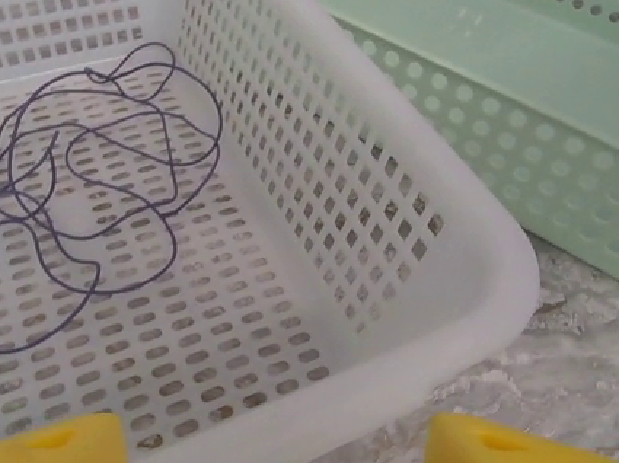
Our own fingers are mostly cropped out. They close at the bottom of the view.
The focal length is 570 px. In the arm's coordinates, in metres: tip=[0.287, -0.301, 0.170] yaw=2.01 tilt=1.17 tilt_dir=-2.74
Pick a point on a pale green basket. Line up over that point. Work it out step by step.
Pale green basket: pixel (609, 214)
Where the gripper would land: below the picture
Gap right in the picture ≈ 0.176 m
Gap up in the picture ≈ 0.158 m
Picture right, in the arm's axes = (cos(yaw), sin(yaw)) = (cos(2.01), sin(2.01)) = (-0.425, 0.905)
Picture up, in the arm's axes = (-sin(yaw), cos(yaw)) = (-0.905, -0.425)
Move = gap right × picture right + gap up × picture up = 0.176 × (-0.425, 0.905) + 0.158 × (-0.905, -0.425) = (-0.218, 0.092) m
New position = tip + move = (0.287, -0.301) + (-0.218, 0.092) = (0.069, -0.209) m
Distance to move = √((-0.218)² + 0.092²) = 0.237 m
Already lined up (within 0.02 m)? 0.237 ≥ 0.02, so no
